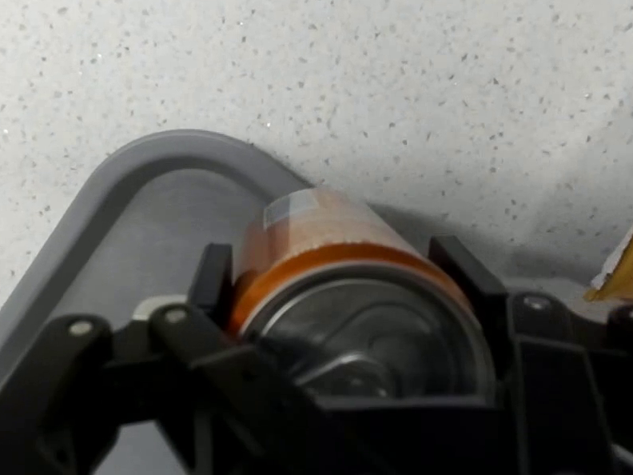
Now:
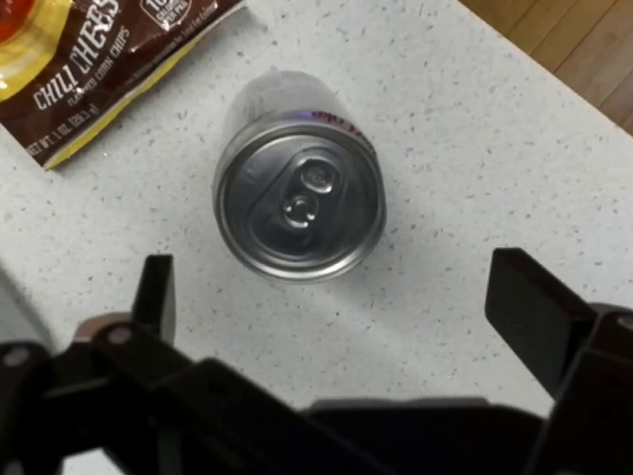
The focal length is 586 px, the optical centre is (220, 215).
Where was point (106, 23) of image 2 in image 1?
out of view
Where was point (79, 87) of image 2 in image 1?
out of view
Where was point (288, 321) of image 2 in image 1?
out of view
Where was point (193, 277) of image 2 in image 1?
out of view
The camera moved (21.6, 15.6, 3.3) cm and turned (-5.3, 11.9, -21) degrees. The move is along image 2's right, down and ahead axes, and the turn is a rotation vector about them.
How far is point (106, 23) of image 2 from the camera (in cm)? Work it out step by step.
Match in image 1: out of view, so can't triangulate
Depth by eye ≈ 23.7 cm
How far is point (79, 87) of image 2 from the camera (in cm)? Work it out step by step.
Match in image 1: out of view, so can't triangulate
Depth by eye ≈ 24.8 cm
